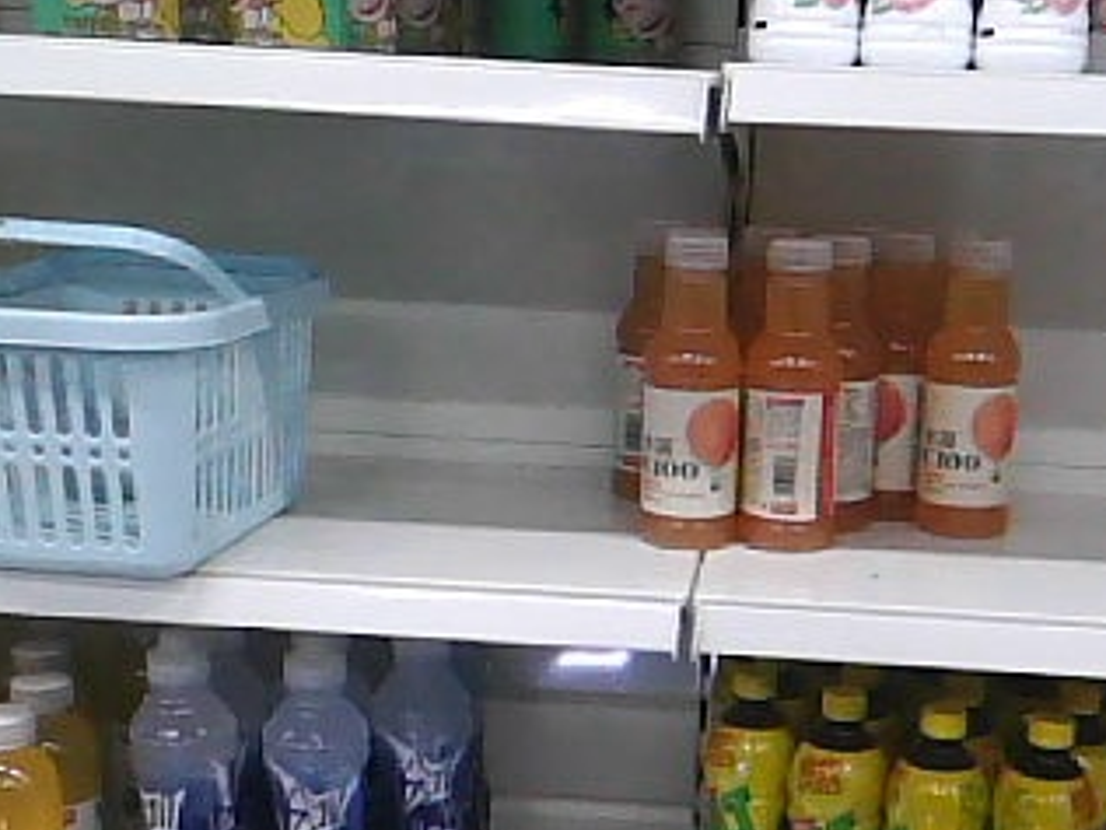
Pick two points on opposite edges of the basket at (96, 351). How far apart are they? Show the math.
True size ≈ 19.8 cm
Edge pixels: (76, 573), (108, 224)
Size in pixels = sqrt((108 - 76)^2 + (573 - 224)^2) = 350 px
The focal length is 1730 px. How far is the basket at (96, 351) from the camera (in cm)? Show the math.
Distance = focal length * true size / size in pixels = 1730 * 19.8 / 350 = 97.9 cm
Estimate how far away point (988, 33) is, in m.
0.989
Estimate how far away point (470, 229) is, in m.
1.308
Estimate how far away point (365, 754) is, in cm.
116.8
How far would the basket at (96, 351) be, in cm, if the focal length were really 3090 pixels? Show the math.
Distance = focal length * true size / size in pixels = 3090 * 19.8 / 350 = 174.8 cm
